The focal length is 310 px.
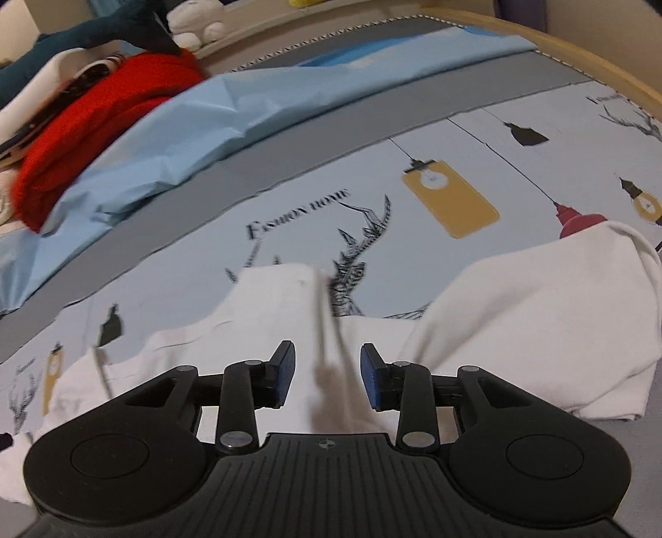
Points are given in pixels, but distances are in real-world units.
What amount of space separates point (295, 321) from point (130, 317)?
24.0 centimetres

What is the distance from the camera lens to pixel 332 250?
0.30m

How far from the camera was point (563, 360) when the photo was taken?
0.18 metres

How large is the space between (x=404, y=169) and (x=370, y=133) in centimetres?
10.6

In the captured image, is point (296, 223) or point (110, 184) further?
point (110, 184)

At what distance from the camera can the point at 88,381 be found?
0.987 feet

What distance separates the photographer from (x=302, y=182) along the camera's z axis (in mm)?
379

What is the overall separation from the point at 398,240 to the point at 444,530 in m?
0.27

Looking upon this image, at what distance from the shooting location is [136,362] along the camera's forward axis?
29.6 cm

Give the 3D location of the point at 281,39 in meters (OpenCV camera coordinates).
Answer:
(-0.161, -0.824, 0.834)

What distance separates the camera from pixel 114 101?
42.1 centimetres

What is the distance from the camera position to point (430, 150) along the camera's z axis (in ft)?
1.14

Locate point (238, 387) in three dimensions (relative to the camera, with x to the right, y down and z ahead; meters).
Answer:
(-0.025, 0.031, 0.081)

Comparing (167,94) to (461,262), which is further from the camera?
(167,94)

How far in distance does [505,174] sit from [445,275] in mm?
157

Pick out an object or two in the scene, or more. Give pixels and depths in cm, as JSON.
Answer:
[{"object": "white cotton garment", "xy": [516, 314], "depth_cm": 21.1}, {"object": "patterned bedsheet", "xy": [310, 198], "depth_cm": 35.6}, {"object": "narrow ridge", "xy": [326, 314], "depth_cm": 26.1}, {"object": "printed bedsheet", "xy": [289, 206], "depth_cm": 35.9}]

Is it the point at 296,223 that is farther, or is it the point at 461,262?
the point at 296,223

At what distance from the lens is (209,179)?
46.4 cm
